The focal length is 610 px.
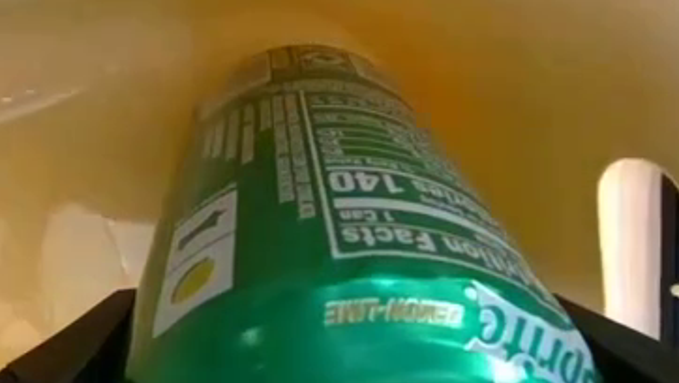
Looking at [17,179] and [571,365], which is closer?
[571,365]

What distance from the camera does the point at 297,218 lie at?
79 millimetres

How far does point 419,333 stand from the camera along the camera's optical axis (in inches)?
2.61

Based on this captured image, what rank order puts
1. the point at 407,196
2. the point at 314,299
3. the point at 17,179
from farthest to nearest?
the point at 17,179
the point at 407,196
the point at 314,299

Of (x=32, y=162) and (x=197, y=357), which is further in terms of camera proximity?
(x=32, y=162)

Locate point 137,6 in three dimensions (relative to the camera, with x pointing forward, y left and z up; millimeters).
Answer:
(165, 56, 51)

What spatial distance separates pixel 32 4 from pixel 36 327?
0.302 feet

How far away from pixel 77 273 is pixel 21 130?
0.04 m

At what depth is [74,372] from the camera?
7.4cm

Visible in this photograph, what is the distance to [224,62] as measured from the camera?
17.5 centimetres

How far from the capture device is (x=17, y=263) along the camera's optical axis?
0.547 feet

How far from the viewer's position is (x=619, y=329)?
0.309 feet

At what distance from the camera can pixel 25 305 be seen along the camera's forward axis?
17.0 centimetres

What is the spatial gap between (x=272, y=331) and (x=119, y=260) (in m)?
0.13

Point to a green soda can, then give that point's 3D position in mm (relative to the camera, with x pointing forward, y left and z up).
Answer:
(336, 245), at (73, 1, -7)

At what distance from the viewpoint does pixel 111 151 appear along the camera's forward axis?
0.559 feet

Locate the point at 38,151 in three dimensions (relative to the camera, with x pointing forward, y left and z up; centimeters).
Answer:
(16.2, 8.4, 1.1)
